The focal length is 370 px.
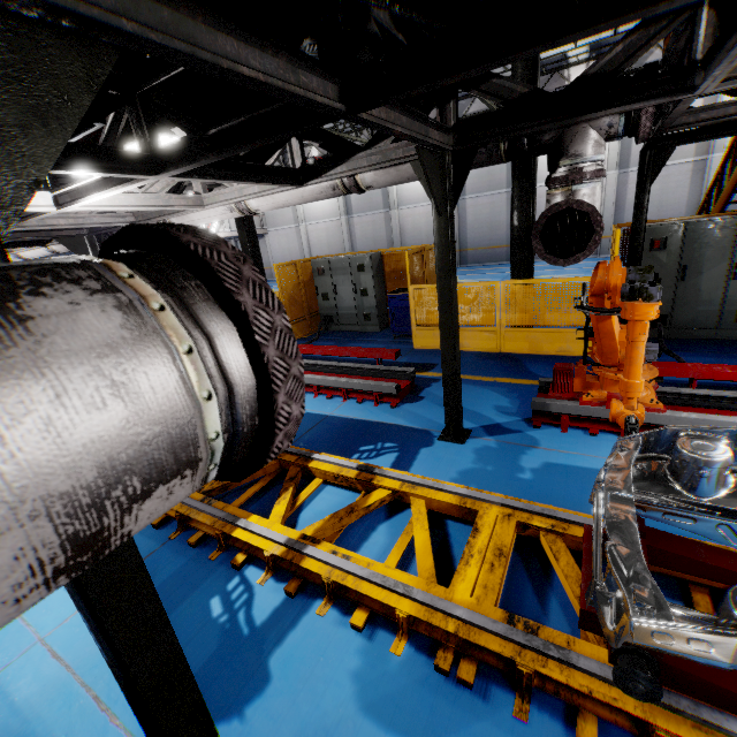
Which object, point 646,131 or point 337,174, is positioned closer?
point 646,131

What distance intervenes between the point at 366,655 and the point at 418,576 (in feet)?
2.07

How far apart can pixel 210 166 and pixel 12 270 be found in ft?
12.6

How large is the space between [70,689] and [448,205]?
511 cm

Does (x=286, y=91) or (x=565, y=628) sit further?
(x=565, y=628)

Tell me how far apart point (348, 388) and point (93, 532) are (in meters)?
5.93

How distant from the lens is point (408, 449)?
483 centimetres

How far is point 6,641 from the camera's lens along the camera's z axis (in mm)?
2963

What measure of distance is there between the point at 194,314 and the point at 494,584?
2.89 metres

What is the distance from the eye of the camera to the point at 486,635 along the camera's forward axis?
2.35m

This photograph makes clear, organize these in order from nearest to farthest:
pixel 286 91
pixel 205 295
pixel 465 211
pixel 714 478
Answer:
pixel 205 295 < pixel 286 91 < pixel 714 478 < pixel 465 211

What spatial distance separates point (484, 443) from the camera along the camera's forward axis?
15.5 feet

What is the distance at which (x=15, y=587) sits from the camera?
429mm

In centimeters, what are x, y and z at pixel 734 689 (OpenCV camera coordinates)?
(181, 159, 182)

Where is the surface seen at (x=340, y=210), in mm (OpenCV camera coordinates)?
(-2011, -11286, 26266)

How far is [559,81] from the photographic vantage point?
1820cm

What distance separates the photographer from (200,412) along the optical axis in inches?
23.3

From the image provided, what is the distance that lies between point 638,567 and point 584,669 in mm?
751

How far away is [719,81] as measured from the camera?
259 centimetres

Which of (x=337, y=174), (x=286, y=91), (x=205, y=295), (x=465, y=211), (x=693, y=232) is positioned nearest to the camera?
(x=205, y=295)

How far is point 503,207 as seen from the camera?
840 inches

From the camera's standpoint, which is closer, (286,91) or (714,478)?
(286,91)

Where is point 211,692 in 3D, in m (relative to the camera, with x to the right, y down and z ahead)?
(-1.04, 2.14, 2.43)
